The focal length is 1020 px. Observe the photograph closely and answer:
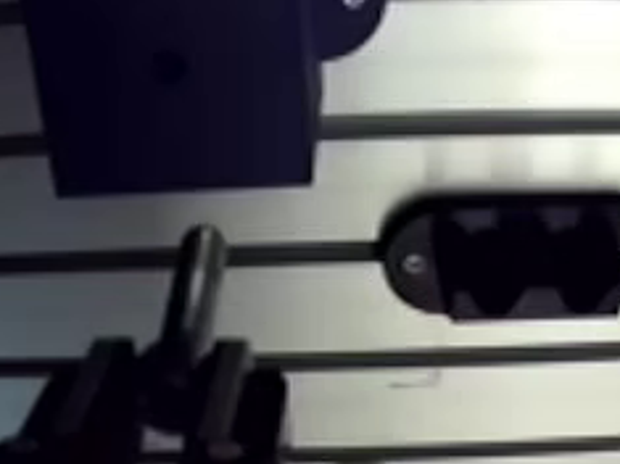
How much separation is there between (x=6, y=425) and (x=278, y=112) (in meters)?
0.229

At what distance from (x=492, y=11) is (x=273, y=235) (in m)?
0.114

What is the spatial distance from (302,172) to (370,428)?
0.555 feet

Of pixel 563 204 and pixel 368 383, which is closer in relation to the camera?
pixel 563 204

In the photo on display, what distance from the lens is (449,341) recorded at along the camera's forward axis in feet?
1.282

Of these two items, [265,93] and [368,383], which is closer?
[265,93]

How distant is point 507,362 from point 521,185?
80 millimetres

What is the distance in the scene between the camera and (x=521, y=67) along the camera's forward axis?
0.333m

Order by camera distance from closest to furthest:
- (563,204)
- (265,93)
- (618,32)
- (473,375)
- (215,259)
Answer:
(215,259) → (265,93) → (618,32) → (563,204) → (473,375)

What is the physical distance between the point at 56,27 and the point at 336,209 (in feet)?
0.451

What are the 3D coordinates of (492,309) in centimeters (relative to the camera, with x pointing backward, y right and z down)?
(-34.4, 6.3, 2.7)

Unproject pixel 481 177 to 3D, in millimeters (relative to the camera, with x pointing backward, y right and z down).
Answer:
(-356, 61, -19)

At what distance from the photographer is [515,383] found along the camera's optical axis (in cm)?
40.1

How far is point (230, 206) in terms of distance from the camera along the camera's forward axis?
366mm

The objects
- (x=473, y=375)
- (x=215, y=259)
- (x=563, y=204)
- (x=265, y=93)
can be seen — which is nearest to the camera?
(x=215, y=259)

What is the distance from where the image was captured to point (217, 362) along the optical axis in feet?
0.547

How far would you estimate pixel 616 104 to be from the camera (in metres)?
0.337

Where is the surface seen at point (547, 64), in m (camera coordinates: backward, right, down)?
(-0.332, 0.080, -0.057)

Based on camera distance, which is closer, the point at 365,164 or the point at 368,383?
the point at 365,164

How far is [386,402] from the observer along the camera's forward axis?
0.408 metres

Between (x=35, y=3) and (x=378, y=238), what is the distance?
16.3 cm

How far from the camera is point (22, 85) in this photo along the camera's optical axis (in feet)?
1.133

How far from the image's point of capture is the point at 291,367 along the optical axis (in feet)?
1.324
